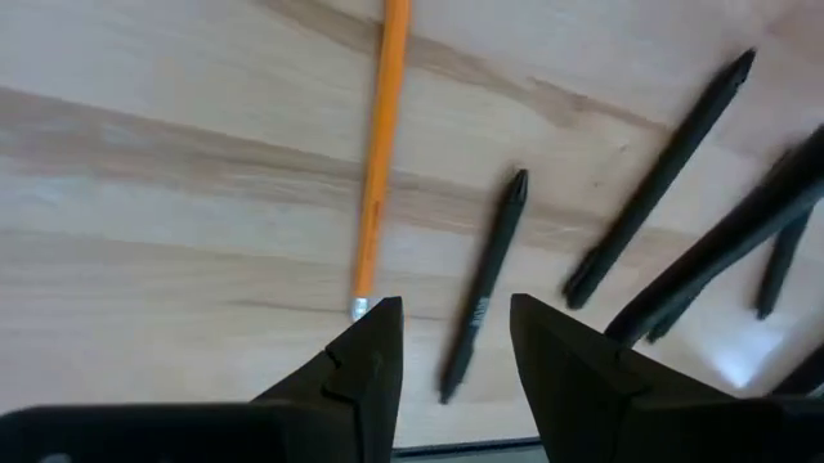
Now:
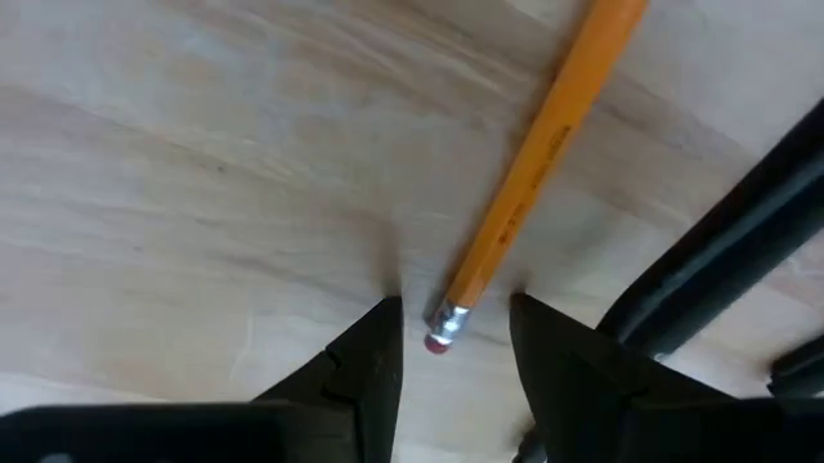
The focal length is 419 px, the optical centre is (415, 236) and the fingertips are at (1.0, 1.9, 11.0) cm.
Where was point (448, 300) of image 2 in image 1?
[353, 295]
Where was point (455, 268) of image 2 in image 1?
[353, 279]
